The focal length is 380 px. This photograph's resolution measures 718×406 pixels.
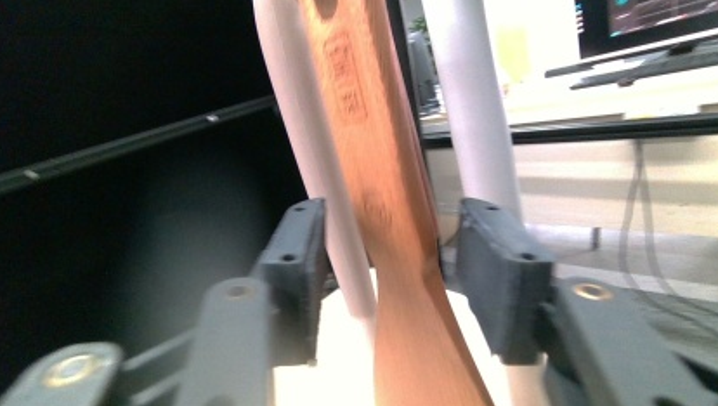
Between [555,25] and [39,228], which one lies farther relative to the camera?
[555,25]

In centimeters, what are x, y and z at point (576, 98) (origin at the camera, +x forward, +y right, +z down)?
(128.4, 74.6, -36.0)

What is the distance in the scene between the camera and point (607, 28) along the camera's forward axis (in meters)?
1.41

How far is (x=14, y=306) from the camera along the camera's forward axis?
99.7cm

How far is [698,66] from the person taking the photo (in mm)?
1164

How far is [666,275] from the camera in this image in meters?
1.31

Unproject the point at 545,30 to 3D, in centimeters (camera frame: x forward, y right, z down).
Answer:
(168.1, 83.7, -77.5)

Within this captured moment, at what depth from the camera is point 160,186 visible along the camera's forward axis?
3.995ft

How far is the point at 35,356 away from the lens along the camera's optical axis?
1032 millimetres

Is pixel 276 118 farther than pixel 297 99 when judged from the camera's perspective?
Yes

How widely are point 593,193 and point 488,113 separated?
1.47 meters

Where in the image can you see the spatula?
(384, 212)

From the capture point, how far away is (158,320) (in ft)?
4.07

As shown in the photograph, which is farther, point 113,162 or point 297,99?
point 113,162

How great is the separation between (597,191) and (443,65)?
1.47m

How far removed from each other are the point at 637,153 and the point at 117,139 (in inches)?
63.98

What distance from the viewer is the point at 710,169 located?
110.5 centimetres

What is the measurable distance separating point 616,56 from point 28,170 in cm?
196.8
